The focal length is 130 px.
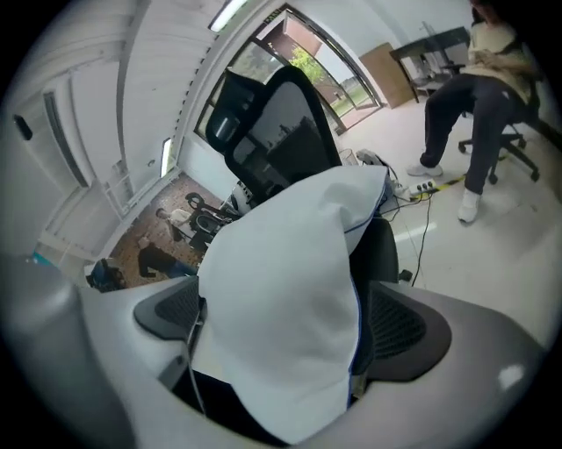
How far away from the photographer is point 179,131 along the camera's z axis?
7.986 ft

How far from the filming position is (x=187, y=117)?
216.2 centimetres

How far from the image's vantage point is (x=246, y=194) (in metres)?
1.176

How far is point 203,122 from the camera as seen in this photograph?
8.649 ft

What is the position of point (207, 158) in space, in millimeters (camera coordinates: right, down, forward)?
(-1938, -1669, 3127)

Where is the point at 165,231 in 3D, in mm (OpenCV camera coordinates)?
(-2860, 296, 2715)

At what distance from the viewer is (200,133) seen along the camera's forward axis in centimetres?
284.7

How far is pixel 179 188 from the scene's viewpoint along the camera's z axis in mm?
3378

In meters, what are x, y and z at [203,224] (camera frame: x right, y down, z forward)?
(-1.362, 0.085, 2.174)

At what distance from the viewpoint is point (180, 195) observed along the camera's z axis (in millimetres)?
3338

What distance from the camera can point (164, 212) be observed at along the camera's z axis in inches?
112.70

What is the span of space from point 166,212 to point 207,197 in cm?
132.4

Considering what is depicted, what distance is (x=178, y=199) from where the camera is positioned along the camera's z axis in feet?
10.733
